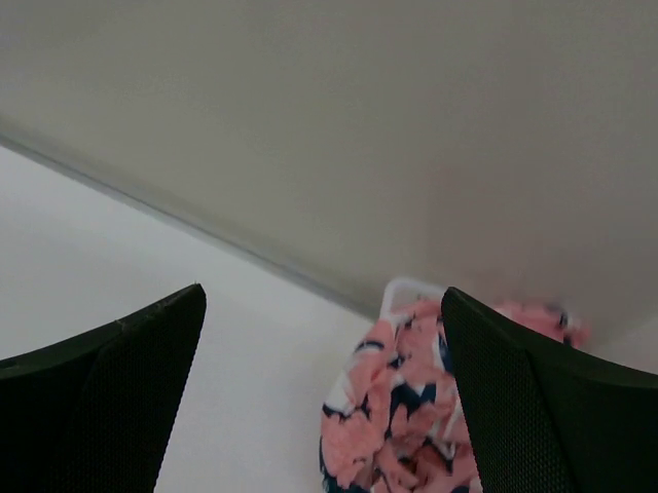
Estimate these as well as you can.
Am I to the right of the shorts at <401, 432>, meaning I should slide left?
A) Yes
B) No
B) No
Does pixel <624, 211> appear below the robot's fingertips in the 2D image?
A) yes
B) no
B) no
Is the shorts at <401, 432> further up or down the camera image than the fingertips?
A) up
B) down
B) down
